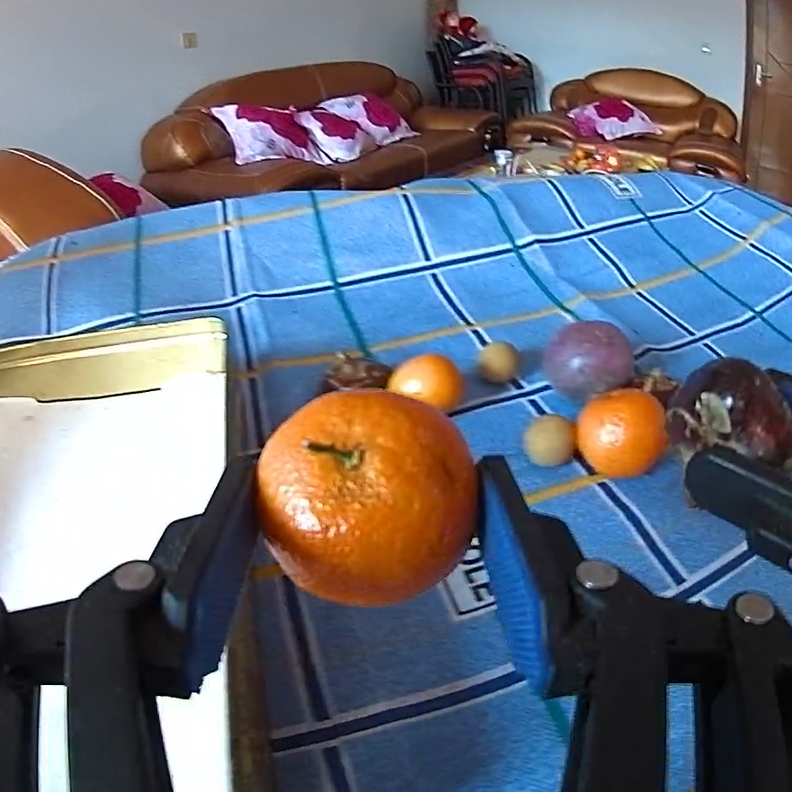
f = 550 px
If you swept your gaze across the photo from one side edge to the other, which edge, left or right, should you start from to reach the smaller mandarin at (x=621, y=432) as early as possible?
Right
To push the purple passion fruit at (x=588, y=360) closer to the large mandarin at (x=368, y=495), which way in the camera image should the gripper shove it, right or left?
Left
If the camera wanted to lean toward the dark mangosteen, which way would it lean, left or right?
Right
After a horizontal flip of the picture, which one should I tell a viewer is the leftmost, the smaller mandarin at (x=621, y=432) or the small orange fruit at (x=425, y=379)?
The smaller mandarin
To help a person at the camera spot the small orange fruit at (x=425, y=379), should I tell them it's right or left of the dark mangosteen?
Left
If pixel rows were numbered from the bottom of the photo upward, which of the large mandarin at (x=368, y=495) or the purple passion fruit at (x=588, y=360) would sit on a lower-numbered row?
The large mandarin
